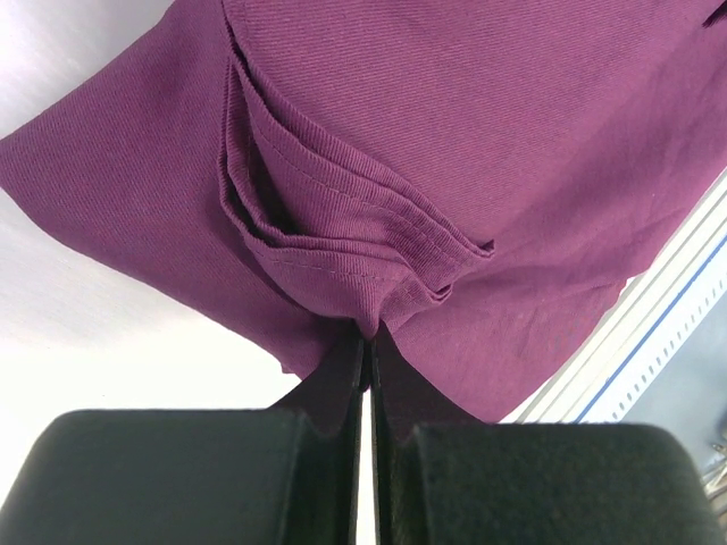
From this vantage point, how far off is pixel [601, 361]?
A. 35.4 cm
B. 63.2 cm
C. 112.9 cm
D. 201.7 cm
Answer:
A. 35.4 cm
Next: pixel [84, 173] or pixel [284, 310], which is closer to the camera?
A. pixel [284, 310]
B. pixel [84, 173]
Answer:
B. pixel [84, 173]
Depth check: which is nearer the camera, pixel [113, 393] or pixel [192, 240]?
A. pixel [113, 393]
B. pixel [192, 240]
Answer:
B. pixel [192, 240]
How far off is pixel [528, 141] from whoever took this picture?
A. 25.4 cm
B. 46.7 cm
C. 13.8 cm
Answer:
C. 13.8 cm
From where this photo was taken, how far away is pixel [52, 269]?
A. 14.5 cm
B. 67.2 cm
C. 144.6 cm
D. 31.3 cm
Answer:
A. 14.5 cm
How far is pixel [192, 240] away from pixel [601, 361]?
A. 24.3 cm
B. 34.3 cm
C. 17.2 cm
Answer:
B. 34.3 cm
